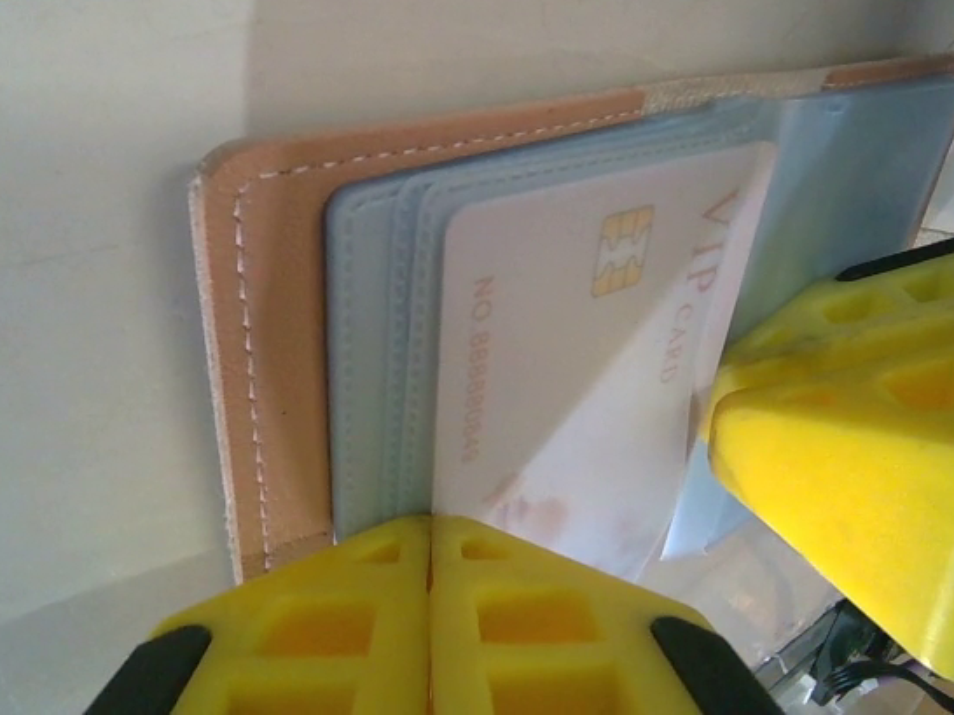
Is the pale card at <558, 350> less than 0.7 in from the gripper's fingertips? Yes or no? no
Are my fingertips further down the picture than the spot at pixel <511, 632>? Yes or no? no
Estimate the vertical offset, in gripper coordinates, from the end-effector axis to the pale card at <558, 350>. 1.1 in up
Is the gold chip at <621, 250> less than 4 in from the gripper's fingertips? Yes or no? yes
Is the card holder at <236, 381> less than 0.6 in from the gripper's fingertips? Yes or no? no
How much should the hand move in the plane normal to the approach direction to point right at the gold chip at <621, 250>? 0.9 in right; 1.5 in up
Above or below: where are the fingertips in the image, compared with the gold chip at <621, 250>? below
